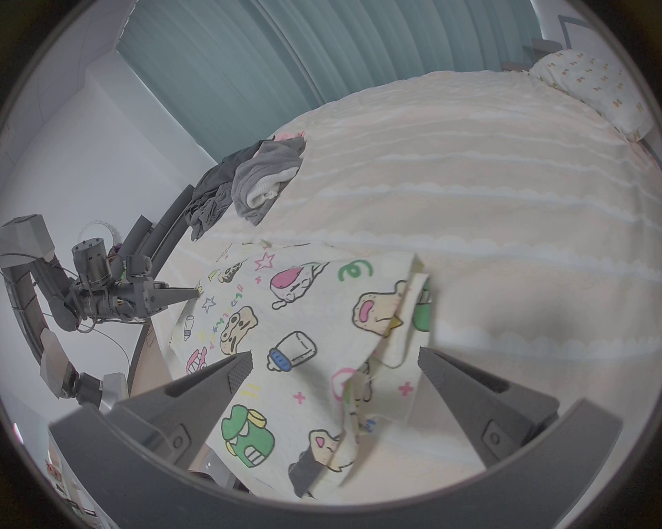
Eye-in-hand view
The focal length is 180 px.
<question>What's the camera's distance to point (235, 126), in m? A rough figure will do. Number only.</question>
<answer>1.40</answer>
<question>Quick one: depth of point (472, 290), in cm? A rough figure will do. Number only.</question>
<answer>11</answer>
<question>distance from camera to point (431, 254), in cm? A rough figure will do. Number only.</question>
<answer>14</answer>
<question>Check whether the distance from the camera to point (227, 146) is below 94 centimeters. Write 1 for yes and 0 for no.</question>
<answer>0</answer>
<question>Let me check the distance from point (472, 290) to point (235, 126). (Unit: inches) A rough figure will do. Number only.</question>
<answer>87</answer>
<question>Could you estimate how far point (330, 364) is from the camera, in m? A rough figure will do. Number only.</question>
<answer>0.10</answer>
